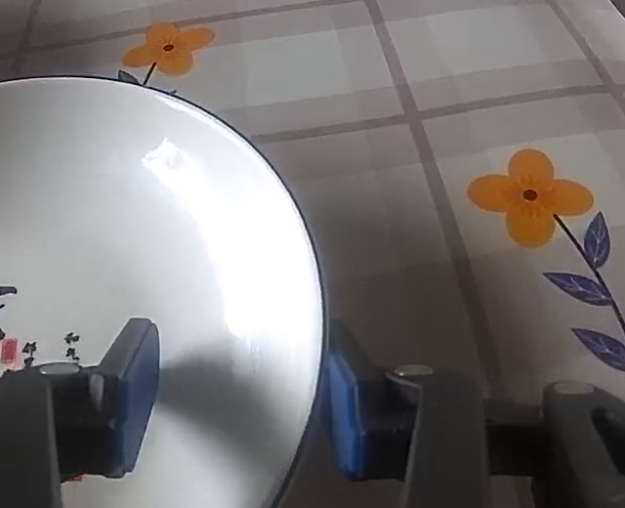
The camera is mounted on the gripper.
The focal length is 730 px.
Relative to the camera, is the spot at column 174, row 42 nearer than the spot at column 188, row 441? no
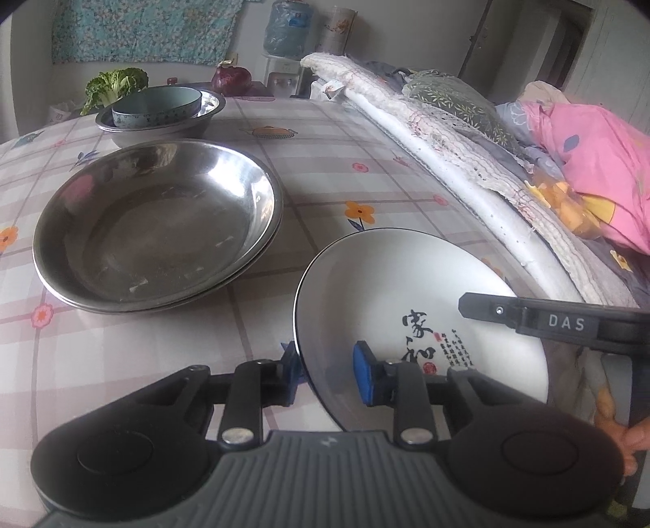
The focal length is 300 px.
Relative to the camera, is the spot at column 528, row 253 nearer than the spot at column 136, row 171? no
